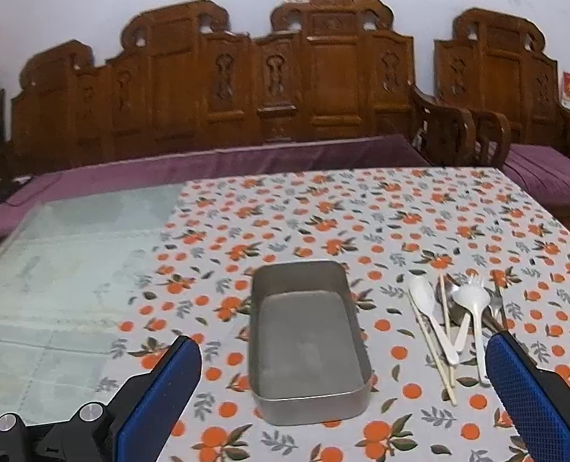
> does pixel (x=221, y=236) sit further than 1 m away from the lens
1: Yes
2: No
2
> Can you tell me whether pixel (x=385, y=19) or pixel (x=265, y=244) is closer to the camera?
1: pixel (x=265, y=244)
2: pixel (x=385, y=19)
1
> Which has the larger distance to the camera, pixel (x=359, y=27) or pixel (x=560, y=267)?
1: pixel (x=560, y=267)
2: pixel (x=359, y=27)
2
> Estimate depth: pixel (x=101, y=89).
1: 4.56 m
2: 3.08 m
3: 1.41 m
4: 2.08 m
3
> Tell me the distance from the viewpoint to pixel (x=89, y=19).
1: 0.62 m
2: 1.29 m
2
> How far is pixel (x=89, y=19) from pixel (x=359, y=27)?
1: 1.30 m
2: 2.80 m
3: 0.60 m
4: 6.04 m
1
